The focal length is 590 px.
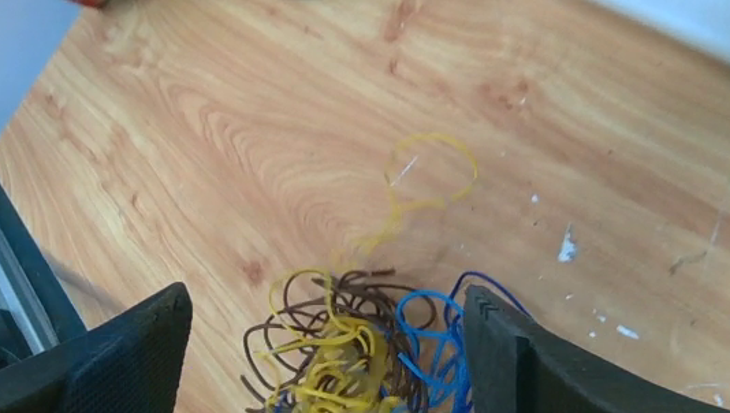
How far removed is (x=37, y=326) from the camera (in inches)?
17.05

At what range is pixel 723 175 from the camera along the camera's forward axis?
9.33 inches

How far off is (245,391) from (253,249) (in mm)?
81

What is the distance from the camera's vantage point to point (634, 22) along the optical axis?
10.82 inches

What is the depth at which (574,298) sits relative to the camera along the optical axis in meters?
0.250

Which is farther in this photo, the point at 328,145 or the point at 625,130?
the point at 328,145

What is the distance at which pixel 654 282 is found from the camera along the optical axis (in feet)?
0.778

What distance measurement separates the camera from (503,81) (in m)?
0.298

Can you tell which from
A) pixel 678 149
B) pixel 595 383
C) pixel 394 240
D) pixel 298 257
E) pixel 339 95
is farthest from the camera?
pixel 339 95

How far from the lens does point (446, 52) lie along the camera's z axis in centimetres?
32.1

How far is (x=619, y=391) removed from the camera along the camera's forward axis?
0.080m

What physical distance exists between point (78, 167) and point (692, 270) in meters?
0.425

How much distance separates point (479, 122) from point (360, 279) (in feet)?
0.328

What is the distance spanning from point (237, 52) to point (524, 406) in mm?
358

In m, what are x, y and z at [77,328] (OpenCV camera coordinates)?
(-0.205, 0.087, 0.410)

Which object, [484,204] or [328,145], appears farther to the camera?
[328,145]

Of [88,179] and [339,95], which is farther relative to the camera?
[88,179]

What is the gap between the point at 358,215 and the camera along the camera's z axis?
316mm

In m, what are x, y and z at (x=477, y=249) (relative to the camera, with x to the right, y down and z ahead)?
(0.053, 0.020, 0.278)

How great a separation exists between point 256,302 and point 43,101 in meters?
0.326

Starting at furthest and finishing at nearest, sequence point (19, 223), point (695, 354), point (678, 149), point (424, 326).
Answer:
1. point (19, 223)
2. point (424, 326)
3. point (678, 149)
4. point (695, 354)

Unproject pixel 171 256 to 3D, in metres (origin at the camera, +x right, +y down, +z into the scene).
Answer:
(-0.125, 0.032, 0.377)

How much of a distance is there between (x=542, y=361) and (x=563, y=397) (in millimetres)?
13
